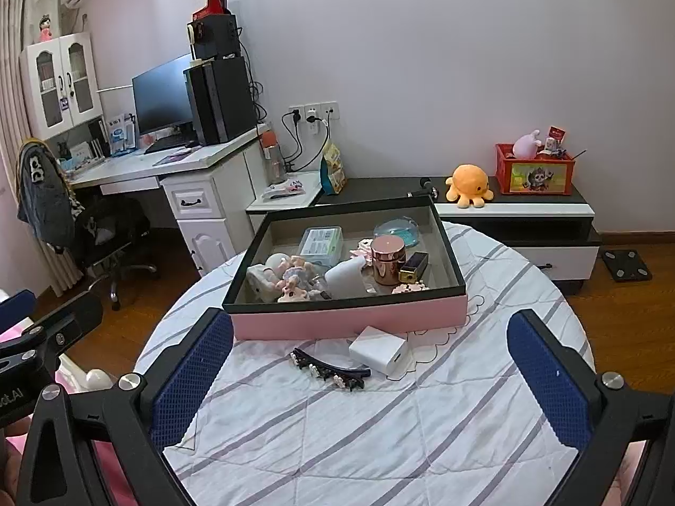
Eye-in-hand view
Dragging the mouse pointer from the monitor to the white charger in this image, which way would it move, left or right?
right
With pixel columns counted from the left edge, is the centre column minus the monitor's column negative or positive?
positive
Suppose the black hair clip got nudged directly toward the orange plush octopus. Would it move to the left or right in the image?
right
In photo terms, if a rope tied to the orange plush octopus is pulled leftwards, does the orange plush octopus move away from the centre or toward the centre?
toward the centre
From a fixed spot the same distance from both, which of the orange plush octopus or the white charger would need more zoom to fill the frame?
the white charger
